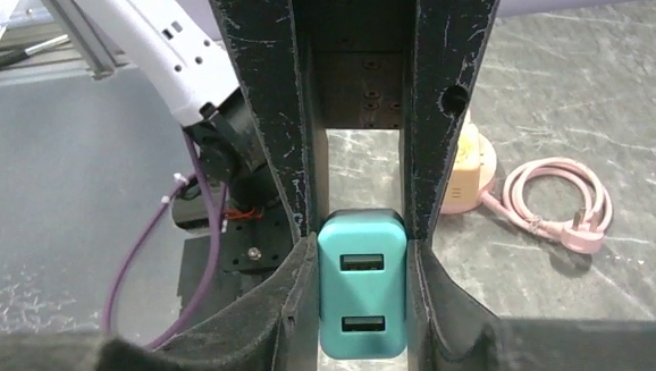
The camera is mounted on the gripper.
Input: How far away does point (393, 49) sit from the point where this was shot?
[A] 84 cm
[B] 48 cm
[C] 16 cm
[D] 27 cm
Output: C
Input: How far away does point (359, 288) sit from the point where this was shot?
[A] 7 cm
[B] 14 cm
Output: B
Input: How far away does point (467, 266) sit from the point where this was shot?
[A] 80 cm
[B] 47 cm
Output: B
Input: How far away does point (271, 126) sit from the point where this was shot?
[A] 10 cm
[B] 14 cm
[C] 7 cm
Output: B
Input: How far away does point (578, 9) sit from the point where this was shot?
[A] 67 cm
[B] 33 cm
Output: A
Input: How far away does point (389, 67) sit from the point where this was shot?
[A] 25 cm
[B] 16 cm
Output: B
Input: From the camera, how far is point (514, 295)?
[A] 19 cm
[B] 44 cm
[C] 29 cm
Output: B
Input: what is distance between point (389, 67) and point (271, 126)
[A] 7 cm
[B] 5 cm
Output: B
